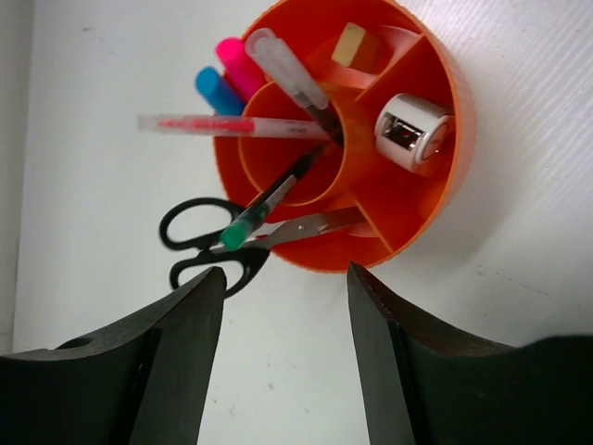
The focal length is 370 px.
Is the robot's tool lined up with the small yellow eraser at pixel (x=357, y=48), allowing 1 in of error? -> Nope
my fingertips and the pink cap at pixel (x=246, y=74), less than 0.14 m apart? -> Yep
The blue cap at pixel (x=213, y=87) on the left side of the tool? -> Yep
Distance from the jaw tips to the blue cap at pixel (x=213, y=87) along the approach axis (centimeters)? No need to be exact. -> 10
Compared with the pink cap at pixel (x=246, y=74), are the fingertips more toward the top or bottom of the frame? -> Bottom
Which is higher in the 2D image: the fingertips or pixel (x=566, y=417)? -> The fingertips
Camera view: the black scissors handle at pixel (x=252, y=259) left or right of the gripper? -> left
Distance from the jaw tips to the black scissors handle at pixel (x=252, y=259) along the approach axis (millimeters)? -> 47
